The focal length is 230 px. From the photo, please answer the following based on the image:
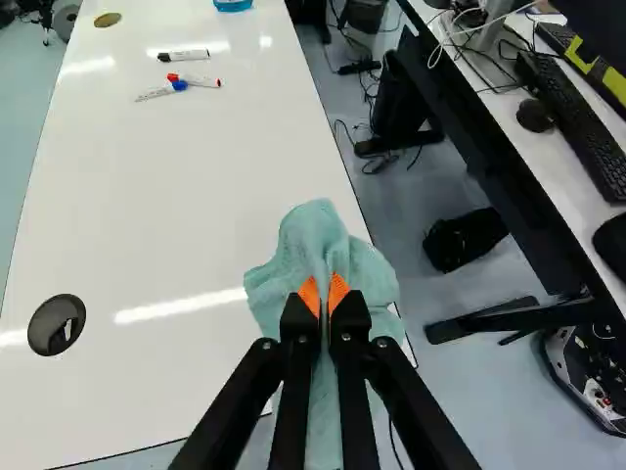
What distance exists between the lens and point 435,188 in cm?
141.3

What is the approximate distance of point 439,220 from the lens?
1.132m

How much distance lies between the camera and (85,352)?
0.326 metres

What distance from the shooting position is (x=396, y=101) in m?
1.248

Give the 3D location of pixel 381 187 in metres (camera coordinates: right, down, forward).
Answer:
(0.357, -0.340, 1.399)

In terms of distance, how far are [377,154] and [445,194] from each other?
485 mm

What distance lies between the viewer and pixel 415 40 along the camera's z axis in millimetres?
763

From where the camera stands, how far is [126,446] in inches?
11.34

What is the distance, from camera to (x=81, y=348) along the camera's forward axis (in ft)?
1.073

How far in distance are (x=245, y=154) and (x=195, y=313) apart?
1.011ft

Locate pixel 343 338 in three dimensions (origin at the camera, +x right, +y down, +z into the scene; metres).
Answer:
(0.012, 0.051, 0.126)

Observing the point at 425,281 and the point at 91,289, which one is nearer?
the point at 91,289

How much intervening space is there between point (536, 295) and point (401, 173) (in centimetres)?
96.9

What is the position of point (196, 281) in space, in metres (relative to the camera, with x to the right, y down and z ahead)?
(-0.200, 0.059, 0.369)

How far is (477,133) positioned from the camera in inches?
24.14

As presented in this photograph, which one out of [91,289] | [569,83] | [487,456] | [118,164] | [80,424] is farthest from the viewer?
[487,456]

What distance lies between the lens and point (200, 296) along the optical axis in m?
0.361

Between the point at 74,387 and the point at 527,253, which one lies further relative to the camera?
the point at 527,253

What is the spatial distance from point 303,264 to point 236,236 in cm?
26.0

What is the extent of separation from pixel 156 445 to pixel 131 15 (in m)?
1.018

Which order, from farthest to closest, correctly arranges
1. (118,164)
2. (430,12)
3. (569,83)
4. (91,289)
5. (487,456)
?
(487,456) > (430,12) > (569,83) > (118,164) > (91,289)

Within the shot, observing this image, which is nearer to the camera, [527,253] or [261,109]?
[261,109]

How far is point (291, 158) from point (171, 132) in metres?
0.257
